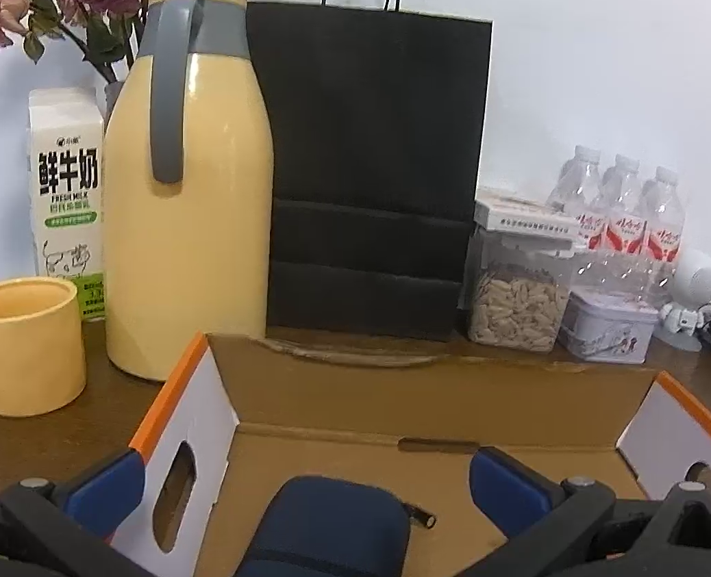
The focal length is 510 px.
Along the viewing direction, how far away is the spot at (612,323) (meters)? ~0.512 m.
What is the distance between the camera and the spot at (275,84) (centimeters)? ~46.4 cm.
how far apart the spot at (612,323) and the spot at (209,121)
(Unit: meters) ~0.448 m.
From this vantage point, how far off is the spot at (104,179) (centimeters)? ~35.0 cm.
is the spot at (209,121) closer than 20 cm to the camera No.
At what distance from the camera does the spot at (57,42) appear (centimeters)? ~52.2 cm.
